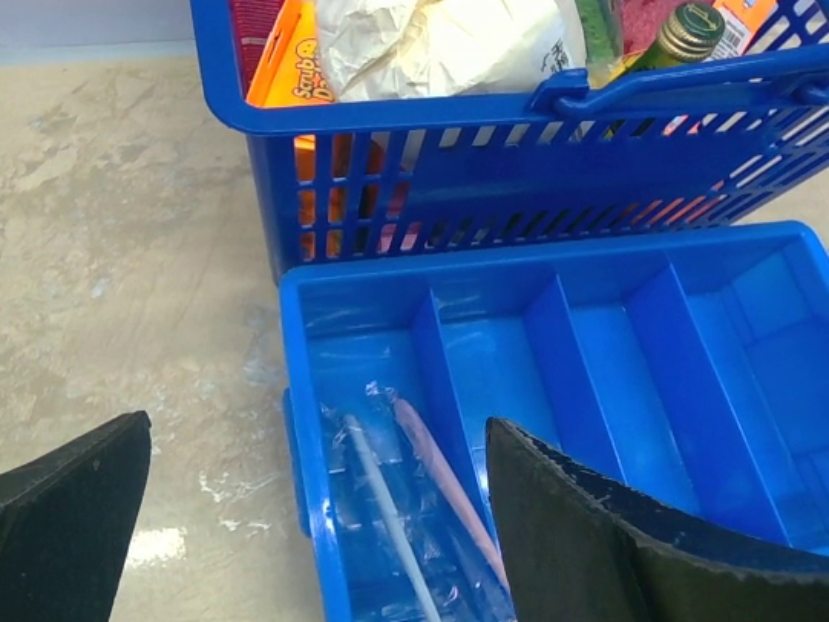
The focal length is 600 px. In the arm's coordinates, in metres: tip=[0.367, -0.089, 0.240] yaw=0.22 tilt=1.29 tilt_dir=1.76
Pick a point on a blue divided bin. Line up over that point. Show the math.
Blue divided bin: pixel (664, 356)
Where the gripper would land: (295, 536)
Offset right in the picture ~ 0.243 m
Offset up in the picture ~ 0.114 m
Picture right, in the arm's axes = (cos(yaw), sin(yaw)) = (cos(0.22), sin(0.22)) = (0.976, 0.218)
Picture up, in the arm's axes = (-sin(yaw), cos(yaw)) = (-0.218, 0.976)
Move = offset right * picture right + offset up * picture up = 0.243 * (0.976, 0.218) + 0.114 * (-0.218, 0.976) = (0.212, 0.164) m
Goal = tip + move = (0.367, -0.089) + (0.212, 0.164) = (0.579, 0.075) m
Distance to move = sqrt(0.212**2 + 0.164**2) = 0.268 m
Lined up before the move (within 0.02 m)? 0.268 >= 0.02, so no
